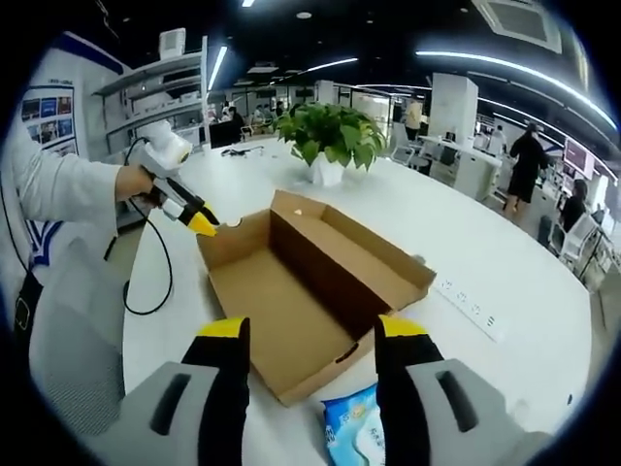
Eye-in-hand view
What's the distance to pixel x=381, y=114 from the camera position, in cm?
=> 545.1 cm
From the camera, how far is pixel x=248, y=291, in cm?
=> 32.5 cm
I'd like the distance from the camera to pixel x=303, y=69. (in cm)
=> 490.9 cm
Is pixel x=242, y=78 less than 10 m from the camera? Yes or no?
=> yes
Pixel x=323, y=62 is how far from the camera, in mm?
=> 4448 mm
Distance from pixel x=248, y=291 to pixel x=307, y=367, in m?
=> 0.162 m
